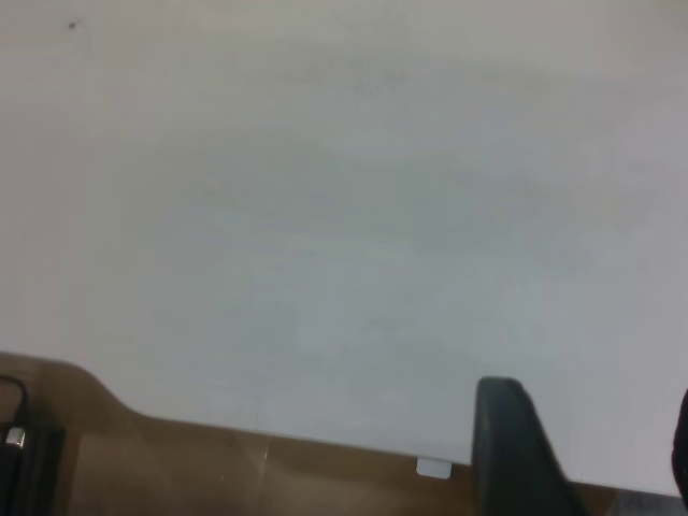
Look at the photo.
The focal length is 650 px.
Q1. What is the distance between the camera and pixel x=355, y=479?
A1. 124.6 cm

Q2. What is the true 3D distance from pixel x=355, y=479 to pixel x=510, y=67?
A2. 95.5 cm

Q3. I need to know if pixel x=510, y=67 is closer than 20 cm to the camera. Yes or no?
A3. No

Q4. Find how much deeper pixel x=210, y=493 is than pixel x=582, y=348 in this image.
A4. 83.6 cm

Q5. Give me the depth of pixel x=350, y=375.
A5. 40.9 cm

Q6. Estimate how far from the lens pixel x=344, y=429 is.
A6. 40.0 cm

